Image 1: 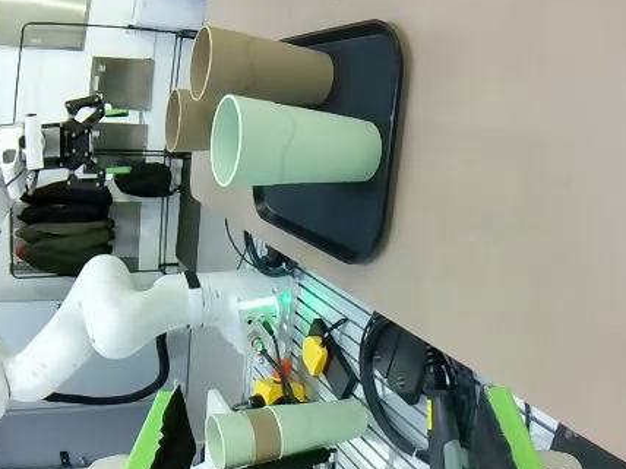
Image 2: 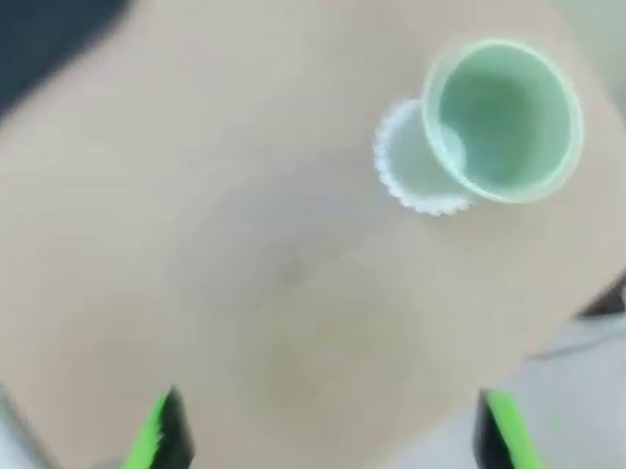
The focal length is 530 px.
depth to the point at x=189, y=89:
0.40 meters
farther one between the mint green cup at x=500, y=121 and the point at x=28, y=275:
the point at x=28, y=275
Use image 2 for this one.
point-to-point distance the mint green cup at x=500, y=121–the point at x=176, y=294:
0.27 meters
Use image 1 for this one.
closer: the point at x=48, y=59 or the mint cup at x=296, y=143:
the mint cup at x=296, y=143
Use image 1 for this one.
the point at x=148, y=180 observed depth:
4.19 meters
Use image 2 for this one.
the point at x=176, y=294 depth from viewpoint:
0.40 meters
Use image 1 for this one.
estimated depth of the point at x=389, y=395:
0.76 meters
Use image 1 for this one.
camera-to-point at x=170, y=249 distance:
4.75 meters
